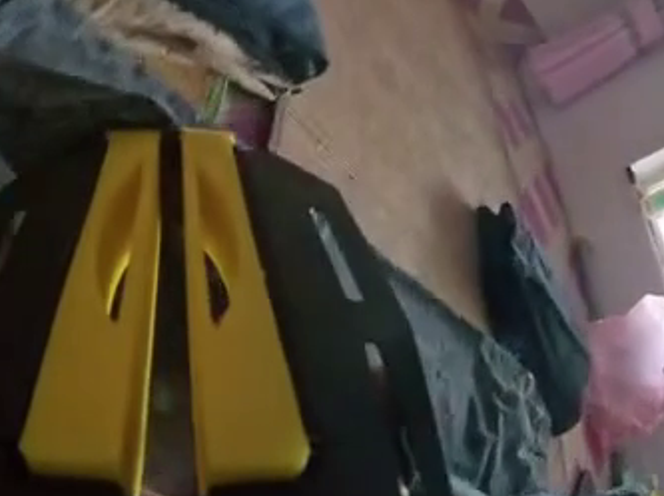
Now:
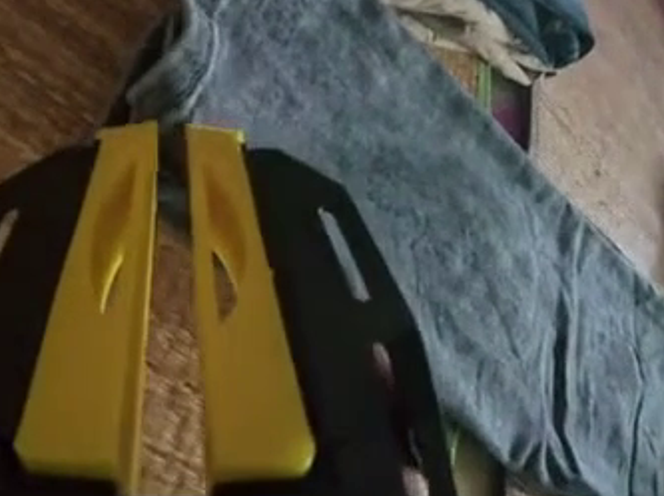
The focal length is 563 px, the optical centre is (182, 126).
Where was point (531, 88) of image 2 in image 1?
[276, 102]
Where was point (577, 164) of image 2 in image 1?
[325, 169]
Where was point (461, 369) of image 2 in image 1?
hidden
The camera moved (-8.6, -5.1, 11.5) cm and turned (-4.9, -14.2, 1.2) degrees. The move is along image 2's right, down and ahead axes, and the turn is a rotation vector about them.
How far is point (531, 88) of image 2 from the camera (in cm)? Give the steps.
Match in image 1: (276, 102)
Lens distortion: too large to triangulate
Estimated depth ≈ 54.7 cm
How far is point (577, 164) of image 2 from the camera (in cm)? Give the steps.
Match in image 1: (325, 169)
Lens distortion: too large to triangulate
Estimated depth ≈ 56.2 cm
